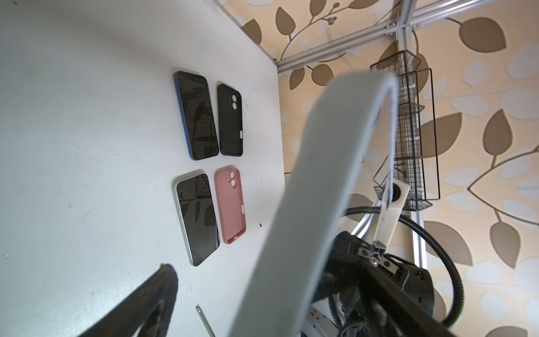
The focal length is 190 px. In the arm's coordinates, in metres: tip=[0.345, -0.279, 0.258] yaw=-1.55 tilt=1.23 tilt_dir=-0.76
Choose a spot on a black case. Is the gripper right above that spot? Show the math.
Black case: at (231, 125)
Going straight down, the gripper lands at: (63, 250)
Error right in the image ≈ 0.229 m
Error up in the image ≈ 0.232 m
Image right, in the arm's axes = (cos(yaw), sin(yaw)) = (cos(-1.55), sin(-1.55)) = (0.021, -1.000)
Image up, in the arm's axes = (-sin(yaw), cos(yaw)) = (1.000, 0.021)
Move = error right × image right + error up × image up = 0.229 × (0.021, -1.000) + 0.232 × (1.000, 0.021) = (0.237, -0.224) m
New position = tip + move = (0.345, -0.279) + (0.237, -0.224) = (0.582, -0.503) m
Length of the move = √(0.237² + (-0.224)²) = 0.326 m
Lined up (within 0.02 m)? 0.326 ≥ 0.02, so no
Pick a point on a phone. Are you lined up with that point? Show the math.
Phone: at (191, 84)
Going straight down, the gripper lands at: (63, 250)
Error right in the image ≈ 0.110 m
Error up in the image ≈ 0.256 m
Image right, in the arm's axes = (cos(yaw), sin(yaw)) = (cos(-1.55), sin(-1.55)) = (0.021, -1.000)
Image up, in the arm's axes = (-sin(yaw), cos(yaw)) = (1.000, 0.021)
Move = error right × image right + error up × image up = 0.110 × (0.021, -1.000) + 0.256 × (1.000, 0.021) = (0.258, -0.105) m
New position = tip + move = (0.345, -0.279) + (0.258, -0.105) = (0.603, -0.384) m
Length of the move = √(0.258² + (-0.105)²) = 0.279 m
Lined up (within 0.02 m)? 0.279 ≥ 0.02, so no
